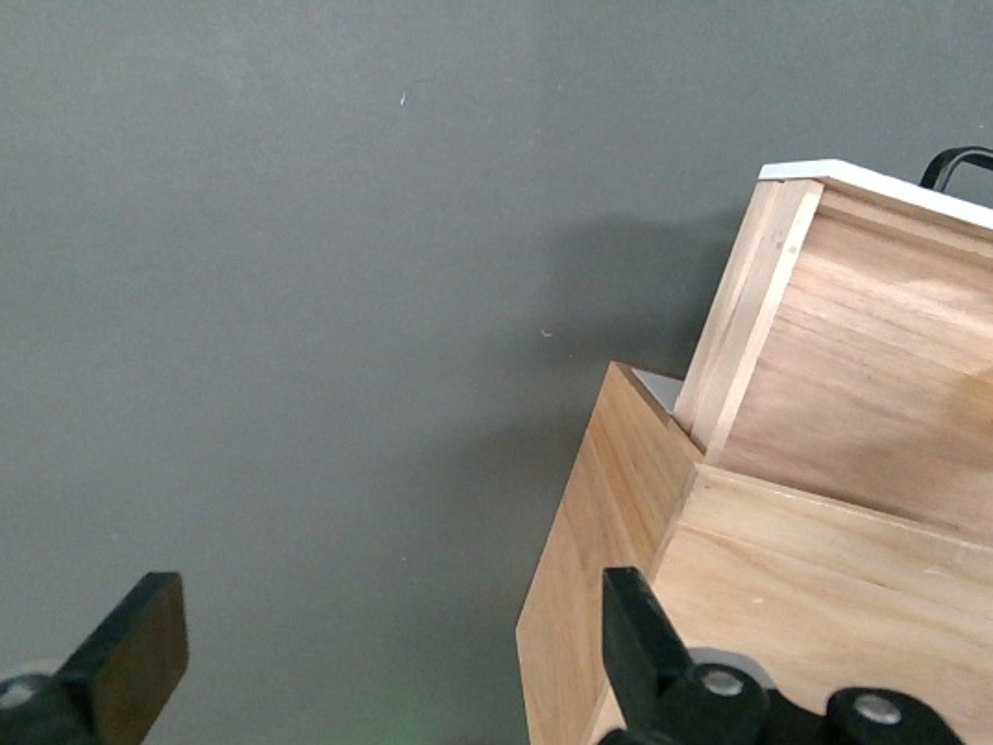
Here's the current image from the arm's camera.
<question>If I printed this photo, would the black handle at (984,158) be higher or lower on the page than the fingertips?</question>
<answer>In the photo, the black handle at (984,158) appears higher than the fingertips.</answer>
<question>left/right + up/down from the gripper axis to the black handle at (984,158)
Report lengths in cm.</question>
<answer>Shift 30.2 centimeters right and 14.4 centimeters up.</answer>
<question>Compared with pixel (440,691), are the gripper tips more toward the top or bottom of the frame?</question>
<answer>The gripper tips are closer to the top edge than pixel (440,691).</answer>
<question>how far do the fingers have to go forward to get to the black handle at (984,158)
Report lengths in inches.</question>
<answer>9.2 inches from the fingertips.</answer>
